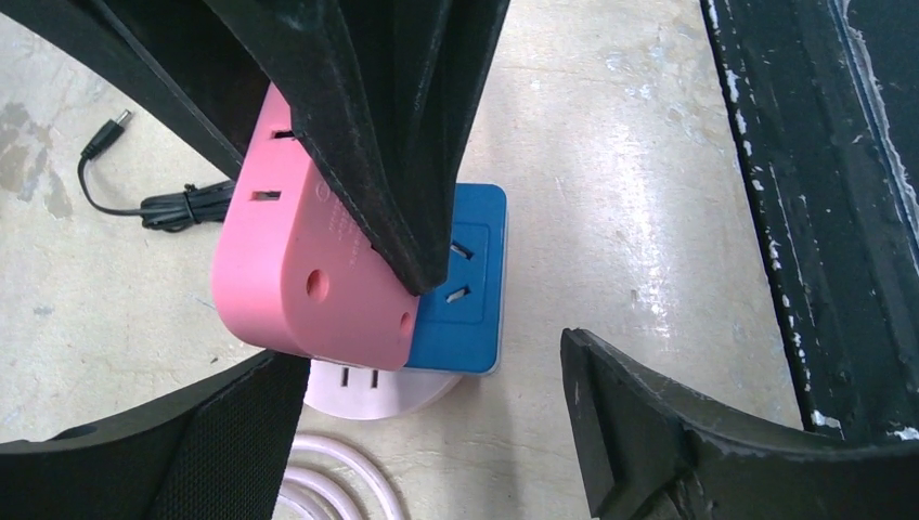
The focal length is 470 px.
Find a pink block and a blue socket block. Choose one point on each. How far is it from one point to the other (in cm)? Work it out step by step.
Pink block: at (314, 300), depth ≈ 8.5 cm
Blue socket block: at (457, 324), depth ≈ 13.5 cm
Gap in the image plane ≈ 2.7 cm
Depth gap = 13.5 - 8.5 = 5.0 cm
Straight-line distance = √(gap in the image plane² + depth gap²) = √(2.7² + 5.0²) = 5.7 cm
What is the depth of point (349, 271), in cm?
9.4
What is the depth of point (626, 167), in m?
0.24
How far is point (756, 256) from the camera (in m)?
0.22
